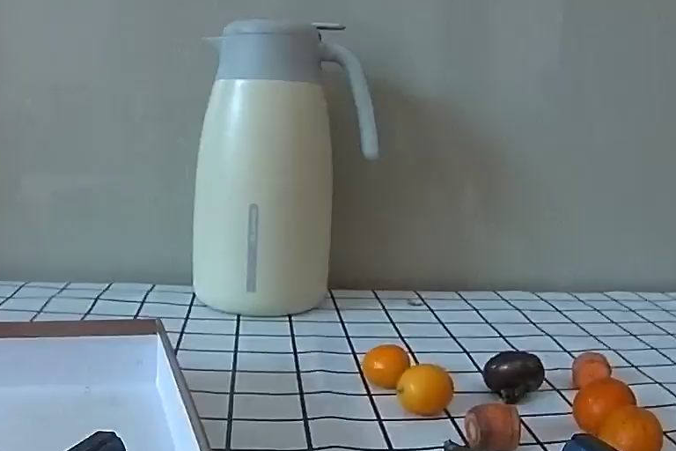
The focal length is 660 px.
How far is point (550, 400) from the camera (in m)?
0.451
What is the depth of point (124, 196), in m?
0.689
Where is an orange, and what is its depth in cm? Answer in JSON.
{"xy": [632, 428], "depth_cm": 34.6}
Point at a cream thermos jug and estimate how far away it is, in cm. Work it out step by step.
Location: (265, 142)
Edges: (273, 314), (299, 23)
Size in pixels = √((299 − 273)² + (314 − 23)²) = 292 px
Physical size ≈ 26.8 cm
Distance from the camera = focal length × physical size / size in pixels = 660 × 26.8 / 292 = 60.6 cm
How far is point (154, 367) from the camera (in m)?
0.428
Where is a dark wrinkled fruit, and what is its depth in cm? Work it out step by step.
Location: (514, 373)
Edges: (489, 388), (538, 357)
Size in pixels = √((538 − 489)² + (388 − 357)²) = 58 px
Physical size ≈ 4.1 cm
Distance from the camera = focal length × physical size / size in pixels = 660 × 4.1 / 58 = 46.7 cm
